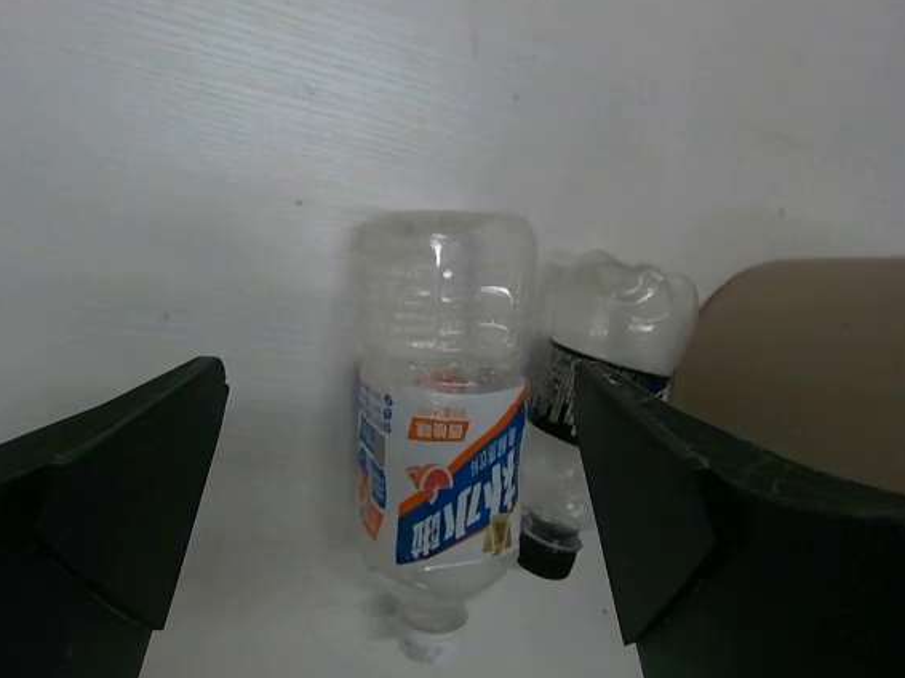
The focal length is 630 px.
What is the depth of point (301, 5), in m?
0.271
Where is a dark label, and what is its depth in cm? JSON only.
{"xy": [552, 381], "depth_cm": 28.8}
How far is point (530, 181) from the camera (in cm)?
31.5
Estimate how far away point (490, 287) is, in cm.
26.5
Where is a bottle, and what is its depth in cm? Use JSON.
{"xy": [446, 325], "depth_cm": 25.5}
